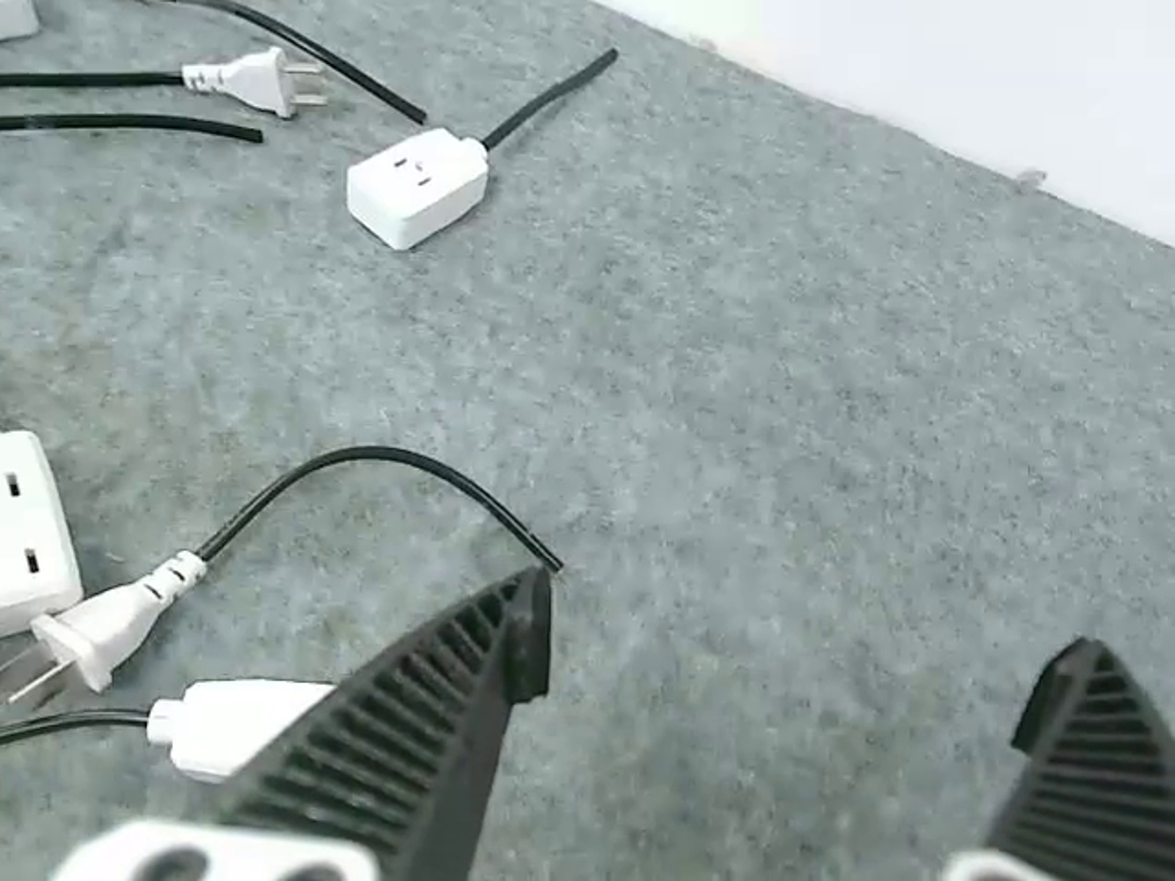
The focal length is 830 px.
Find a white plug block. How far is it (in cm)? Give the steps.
Position in the image: (414, 188)
Endpoints: (356, 219), (486, 154)
Size in pixels = sqrt((486 - 356)^2 + (219 - 154)^2) = 145 px
Real size: about 5.6 cm
Depth = focal length * real size / size in pixels = 830 * 5.6 / 145 = 32.1 cm
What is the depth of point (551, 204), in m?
0.346
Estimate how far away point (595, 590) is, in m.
0.258
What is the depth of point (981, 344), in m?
0.368
